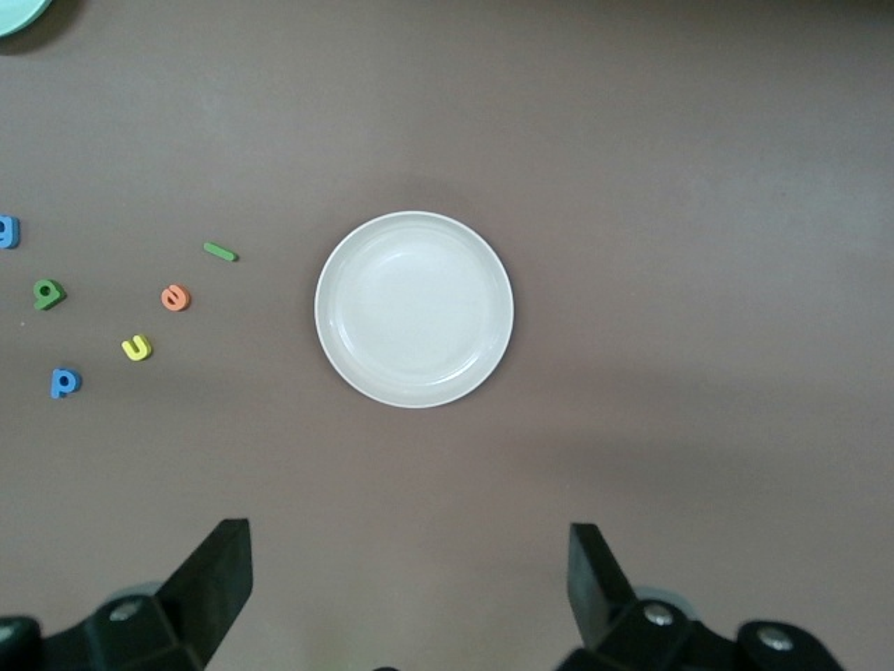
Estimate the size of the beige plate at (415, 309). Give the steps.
True size: about 20.0 cm
Edge pixels: (314, 310), (514, 310)
Size in the image = 514 - 314 = 200 px
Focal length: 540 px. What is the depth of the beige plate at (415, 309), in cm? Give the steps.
Distance from the camera = focal length * true size / size in the image = 540 * 20.0 / 200 = 54.0 cm
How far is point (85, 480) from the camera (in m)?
0.61
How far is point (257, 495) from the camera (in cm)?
60.6
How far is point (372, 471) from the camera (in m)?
0.60
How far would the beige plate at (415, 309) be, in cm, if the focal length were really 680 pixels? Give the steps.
Distance from the camera = focal length * true size / size in the image = 680 * 20.0 / 200 = 68.0 cm
